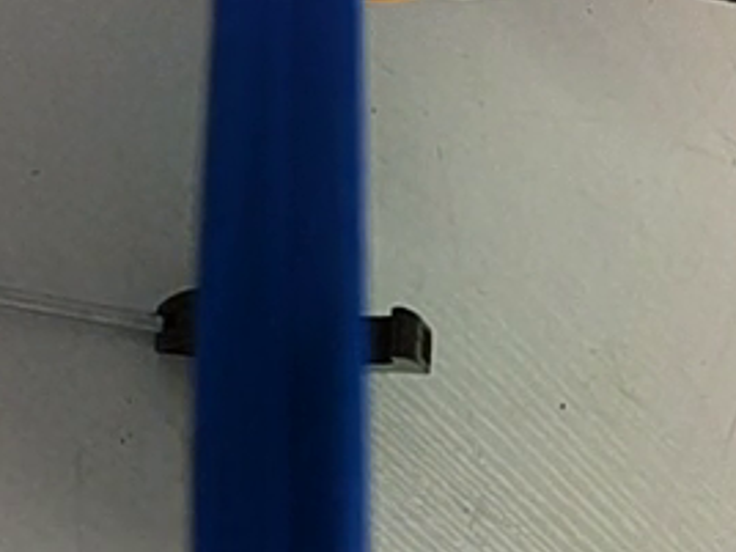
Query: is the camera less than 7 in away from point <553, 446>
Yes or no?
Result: No
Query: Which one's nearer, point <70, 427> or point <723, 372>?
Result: point <70, 427>
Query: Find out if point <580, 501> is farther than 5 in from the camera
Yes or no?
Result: Yes
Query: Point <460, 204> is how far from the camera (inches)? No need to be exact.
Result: 12
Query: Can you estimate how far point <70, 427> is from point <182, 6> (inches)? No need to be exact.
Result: 5
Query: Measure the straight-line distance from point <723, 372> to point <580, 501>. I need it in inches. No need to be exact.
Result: 4
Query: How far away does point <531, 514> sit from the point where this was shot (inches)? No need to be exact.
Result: 11
